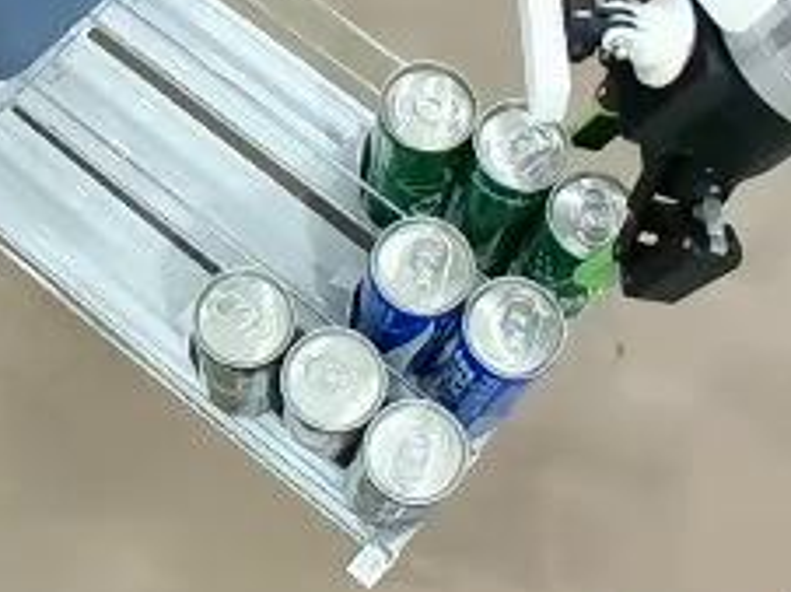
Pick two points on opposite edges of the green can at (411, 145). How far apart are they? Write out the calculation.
Real size ≈ 5.1 cm
Edge pixels: (373, 134), (467, 163)
Apparent size = √((467 − 373)² + (163 − 134)²) = 98 px
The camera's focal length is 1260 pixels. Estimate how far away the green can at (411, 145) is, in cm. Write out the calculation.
Distance from the camera = focal length × real size ÷ apparent size = 1260 × 5.1 ÷ 98 = 65.6 cm
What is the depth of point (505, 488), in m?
0.720
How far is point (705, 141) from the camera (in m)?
0.499
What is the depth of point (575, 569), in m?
0.705
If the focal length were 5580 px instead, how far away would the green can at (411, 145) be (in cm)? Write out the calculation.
Distance from the camera = focal length × real size ÷ apparent size = 5580 × 5.1 ÷ 98 = 290.4 cm
